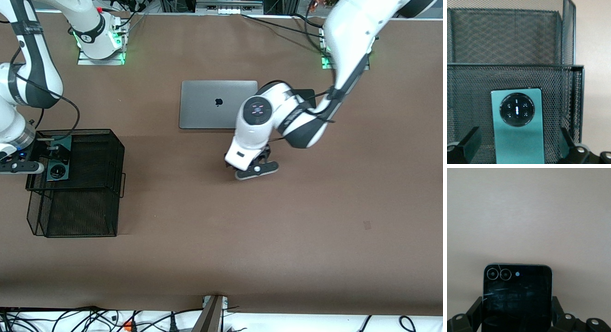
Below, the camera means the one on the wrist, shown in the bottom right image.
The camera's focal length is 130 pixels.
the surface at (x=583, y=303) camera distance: 24.6 cm
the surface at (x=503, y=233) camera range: 23.0 cm
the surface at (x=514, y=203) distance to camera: 22.6 cm
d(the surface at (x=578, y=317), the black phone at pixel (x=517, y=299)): 16.9 cm
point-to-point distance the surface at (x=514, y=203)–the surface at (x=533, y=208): 3.4 cm
